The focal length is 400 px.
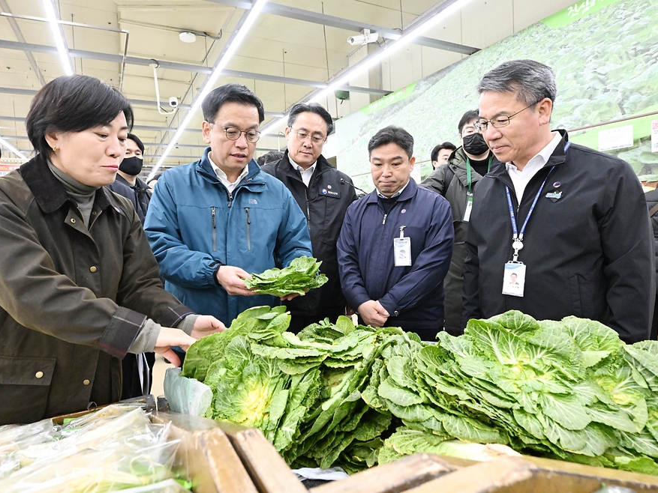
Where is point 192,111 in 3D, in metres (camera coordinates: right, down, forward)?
(-3.16, -3.13, 9.20)

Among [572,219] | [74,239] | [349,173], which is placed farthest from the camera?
[349,173]

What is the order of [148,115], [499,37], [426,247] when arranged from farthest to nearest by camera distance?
[148,115], [499,37], [426,247]

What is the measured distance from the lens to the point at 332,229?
2.86 m

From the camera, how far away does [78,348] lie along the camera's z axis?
4.22ft

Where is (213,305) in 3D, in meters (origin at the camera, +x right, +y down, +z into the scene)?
(-0.57, 0.29, 1.98)

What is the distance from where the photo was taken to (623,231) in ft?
5.57

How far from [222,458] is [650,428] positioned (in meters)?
0.88

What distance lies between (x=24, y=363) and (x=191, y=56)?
9.96 meters

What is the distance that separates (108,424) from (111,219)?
776mm

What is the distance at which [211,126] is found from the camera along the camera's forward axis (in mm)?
2067

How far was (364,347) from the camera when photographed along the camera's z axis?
1.19 metres

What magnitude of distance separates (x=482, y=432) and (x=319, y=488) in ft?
1.47

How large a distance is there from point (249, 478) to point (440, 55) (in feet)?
28.6

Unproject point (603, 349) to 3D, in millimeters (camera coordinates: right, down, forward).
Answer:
(717, 270, 1062)

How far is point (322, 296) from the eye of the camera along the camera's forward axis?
2.72m

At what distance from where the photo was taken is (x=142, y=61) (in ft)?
23.2

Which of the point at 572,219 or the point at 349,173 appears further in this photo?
the point at 349,173

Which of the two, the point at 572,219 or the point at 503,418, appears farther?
the point at 572,219

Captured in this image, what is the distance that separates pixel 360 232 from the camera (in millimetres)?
2670

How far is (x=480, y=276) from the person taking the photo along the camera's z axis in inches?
80.7

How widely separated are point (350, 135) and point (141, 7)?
17.1ft

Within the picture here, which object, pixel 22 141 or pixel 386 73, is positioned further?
pixel 22 141
